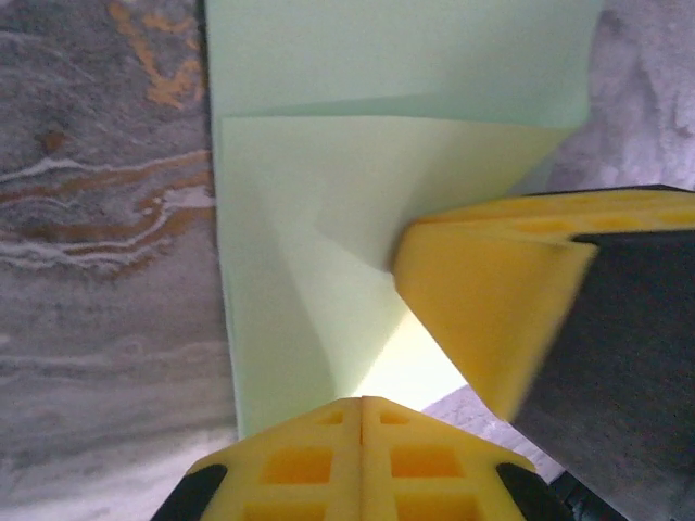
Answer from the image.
**What is the distance between the camera and pixel column 667, row 331, in mm? Digits only.**
64

**Compute the depth of pixel column 395, row 165 in camera coordinates. I need it in mm. Digits only.**
86

**Find the distance between pixel column 291, row 309 and the camera. I need it in mm. Digits only.**
87

**I want to know how far pixel column 264, row 93 is from the camera. I need it in mm. Digits only.**
64

**What's the camera's distance to pixel column 333, row 408, in mm? Digits only.**
83

**Which one is farther, camera-wise: pixel column 292, row 394 or pixel column 289, row 25?**
pixel column 292, row 394

